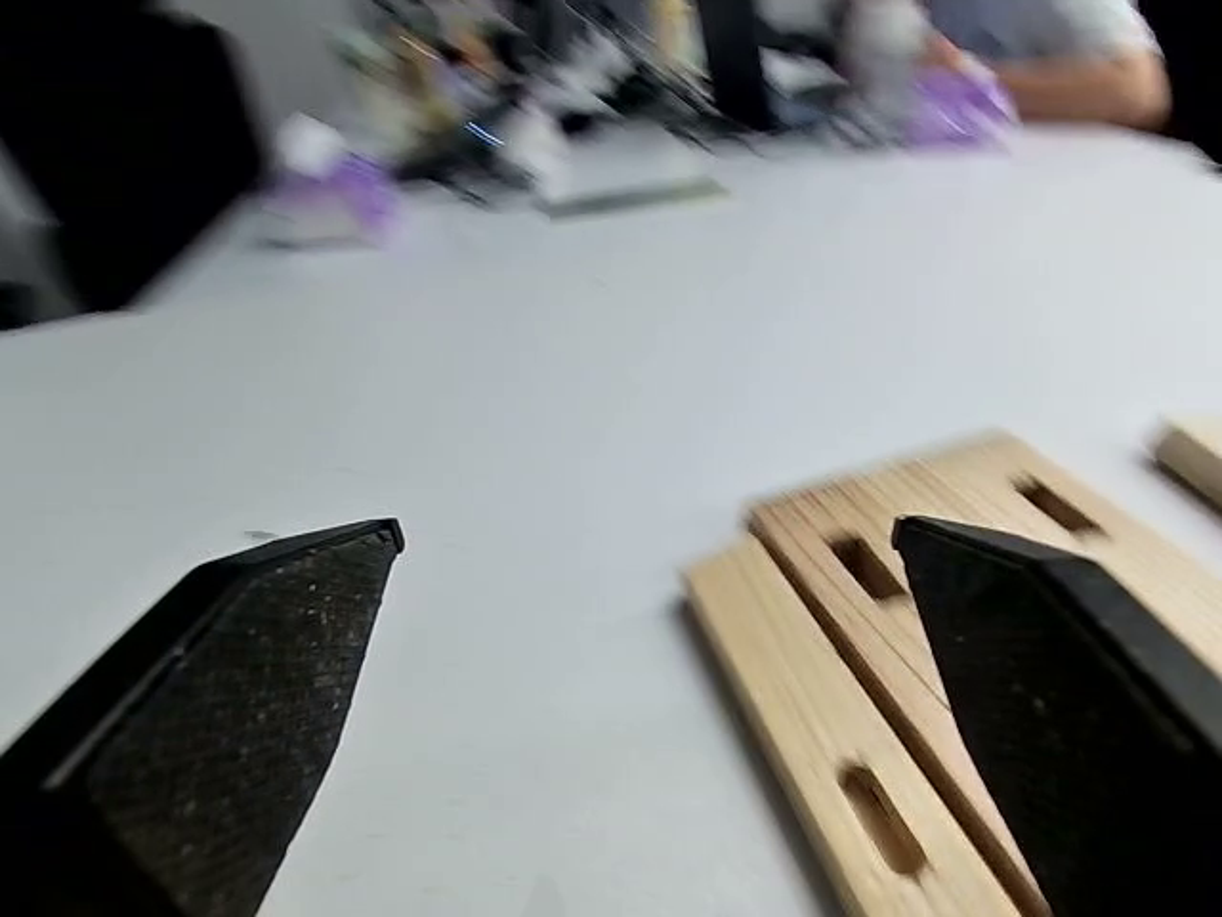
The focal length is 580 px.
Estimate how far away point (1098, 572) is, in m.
0.065
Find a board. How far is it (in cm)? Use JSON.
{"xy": [850, 816], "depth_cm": 16.3}
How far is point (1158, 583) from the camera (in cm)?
21.3
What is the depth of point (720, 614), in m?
0.221
